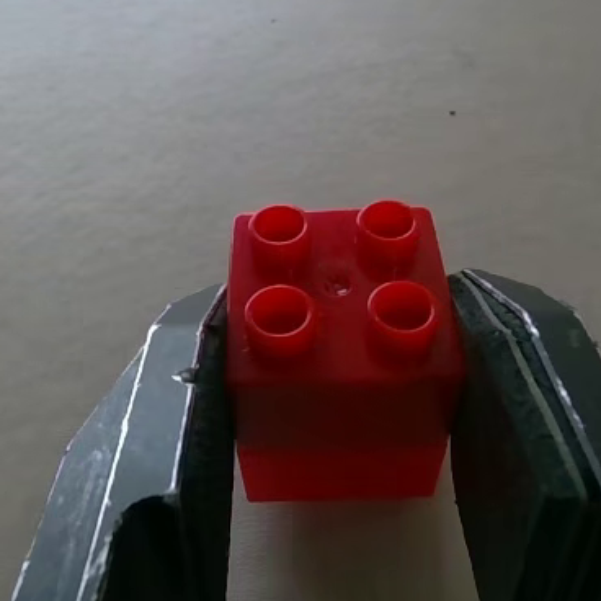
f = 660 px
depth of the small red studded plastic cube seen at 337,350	0.080 metres.
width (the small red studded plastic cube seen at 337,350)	0.029 metres.
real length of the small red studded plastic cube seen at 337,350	0.043 metres.
